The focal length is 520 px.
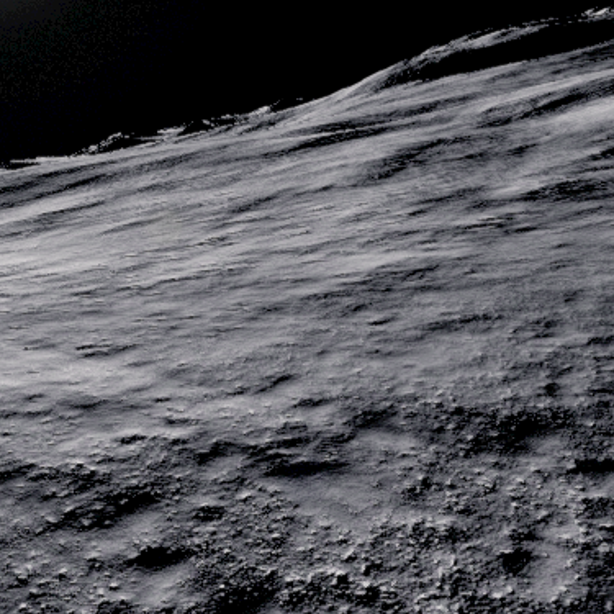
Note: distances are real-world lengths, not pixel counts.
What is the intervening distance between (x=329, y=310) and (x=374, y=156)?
30390 millimetres

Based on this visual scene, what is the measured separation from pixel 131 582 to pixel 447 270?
12.5m

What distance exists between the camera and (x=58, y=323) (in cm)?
1371

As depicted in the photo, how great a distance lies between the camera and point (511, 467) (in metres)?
7.60

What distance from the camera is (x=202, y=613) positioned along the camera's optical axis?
5.13m

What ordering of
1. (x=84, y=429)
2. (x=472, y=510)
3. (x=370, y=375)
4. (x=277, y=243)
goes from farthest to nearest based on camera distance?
(x=277, y=243) > (x=370, y=375) > (x=84, y=429) > (x=472, y=510)

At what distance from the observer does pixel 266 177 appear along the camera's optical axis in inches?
1647

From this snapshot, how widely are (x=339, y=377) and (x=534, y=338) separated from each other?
4.11 metres

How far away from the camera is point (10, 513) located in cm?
627

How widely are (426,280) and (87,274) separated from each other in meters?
12.7

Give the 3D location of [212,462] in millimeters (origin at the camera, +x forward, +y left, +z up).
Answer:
(7552, 1431, -2320)

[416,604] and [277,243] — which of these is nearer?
[416,604]

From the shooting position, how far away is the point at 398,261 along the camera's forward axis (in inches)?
672

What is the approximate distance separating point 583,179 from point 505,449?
69.7 ft

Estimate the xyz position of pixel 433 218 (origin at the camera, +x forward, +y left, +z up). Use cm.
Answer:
(2187, -475, 341)

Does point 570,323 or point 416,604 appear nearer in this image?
point 416,604

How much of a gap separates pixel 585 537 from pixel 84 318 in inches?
487

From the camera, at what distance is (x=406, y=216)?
22763 mm

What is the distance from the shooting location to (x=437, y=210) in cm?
2318

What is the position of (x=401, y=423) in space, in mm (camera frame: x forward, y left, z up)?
(8657, -1461, -1882)

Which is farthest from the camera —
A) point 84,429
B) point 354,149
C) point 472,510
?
point 354,149

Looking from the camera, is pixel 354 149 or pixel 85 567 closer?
pixel 85 567

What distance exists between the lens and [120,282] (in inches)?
704
